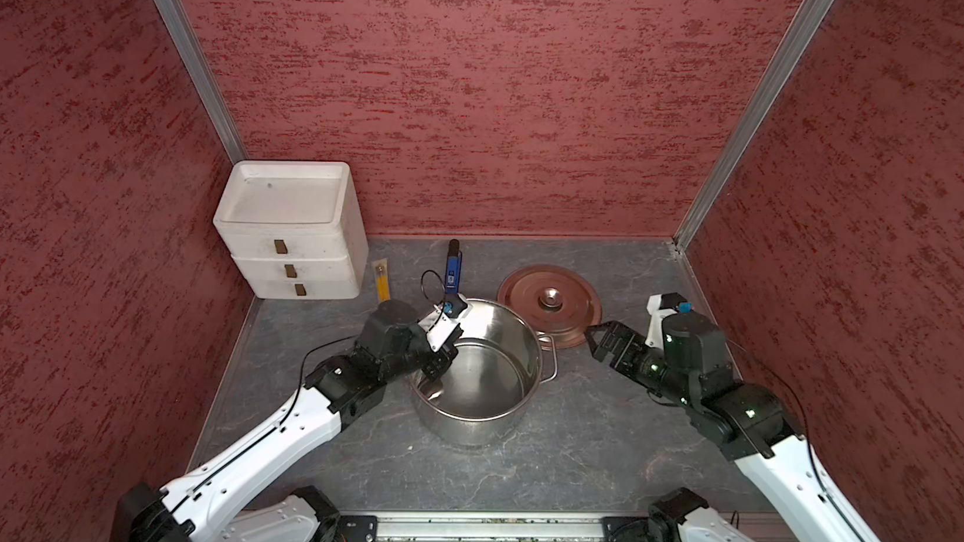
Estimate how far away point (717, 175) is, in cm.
107.2
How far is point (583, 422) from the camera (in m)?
0.896
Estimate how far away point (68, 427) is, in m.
0.607
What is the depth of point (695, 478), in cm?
82.7
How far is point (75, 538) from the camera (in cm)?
62.0
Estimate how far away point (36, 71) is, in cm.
56.2
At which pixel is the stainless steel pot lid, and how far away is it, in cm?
(561, 302), 106.9 cm
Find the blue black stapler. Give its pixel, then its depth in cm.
(455, 255), 113.6 cm
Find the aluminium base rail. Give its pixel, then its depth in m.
(406, 541), 0.767 m
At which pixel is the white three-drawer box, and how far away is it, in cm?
(291, 229), 91.4 cm
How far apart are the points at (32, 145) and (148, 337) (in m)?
0.349
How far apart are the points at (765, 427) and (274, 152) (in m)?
1.096
